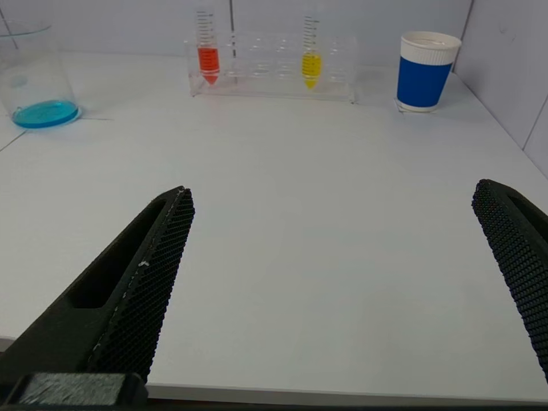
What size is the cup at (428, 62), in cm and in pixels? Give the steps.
Actual size ≈ 10.7 cm
Edges: (425, 111), (431, 32)
Apparent size = √((431 - 425)² + (111 - 32)²) = 79 px
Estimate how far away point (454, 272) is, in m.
0.285
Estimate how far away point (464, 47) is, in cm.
63.3
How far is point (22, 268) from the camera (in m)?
0.271
